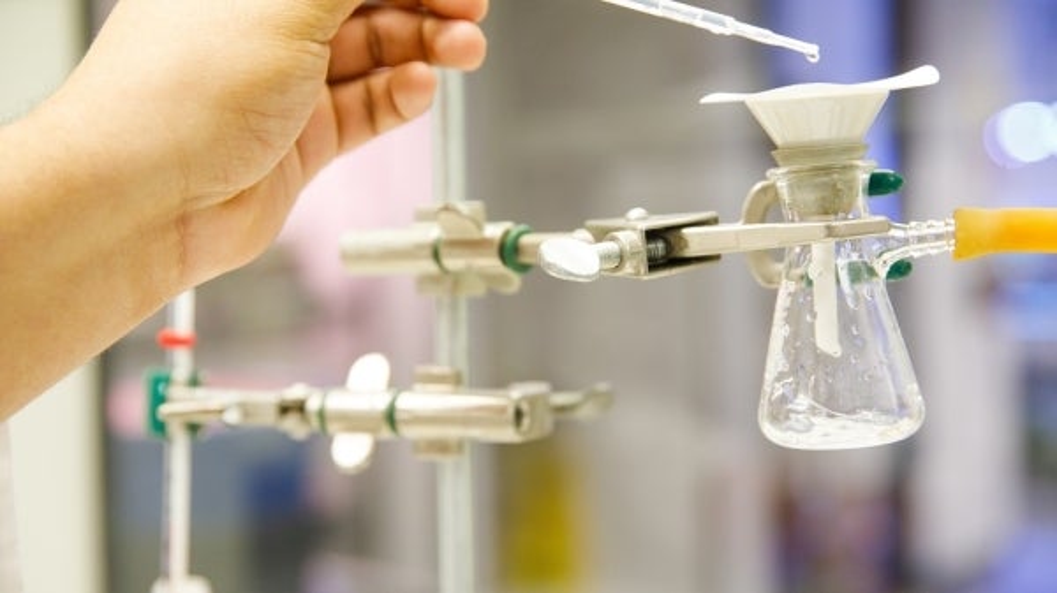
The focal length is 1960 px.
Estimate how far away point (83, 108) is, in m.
0.663
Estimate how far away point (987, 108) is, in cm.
112.7
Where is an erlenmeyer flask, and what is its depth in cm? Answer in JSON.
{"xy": [834, 329], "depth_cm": 64.0}
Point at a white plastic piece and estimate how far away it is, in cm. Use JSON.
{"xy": [823, 108], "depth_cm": 61.8}
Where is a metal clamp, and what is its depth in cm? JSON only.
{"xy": [391, 410], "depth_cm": 76.1}
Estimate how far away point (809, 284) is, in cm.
64.6
